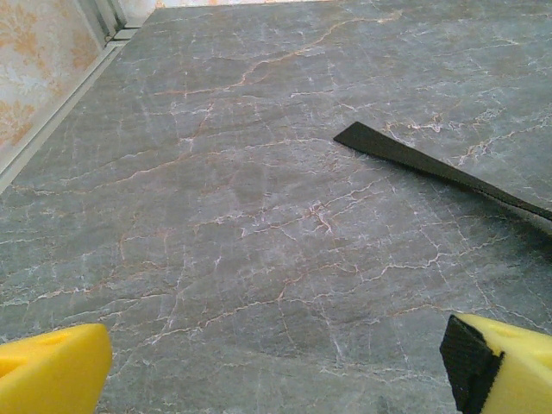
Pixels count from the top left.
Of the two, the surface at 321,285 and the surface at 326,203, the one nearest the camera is the surface at 321,285.
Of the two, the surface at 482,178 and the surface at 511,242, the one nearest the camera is the surface at 511,242.
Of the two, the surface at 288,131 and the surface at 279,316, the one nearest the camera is the surface at 279,316.
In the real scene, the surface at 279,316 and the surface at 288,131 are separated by 13.6 cm, point to point.
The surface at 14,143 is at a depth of 33.9 cm.
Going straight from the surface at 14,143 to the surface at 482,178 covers 41.2 cm.
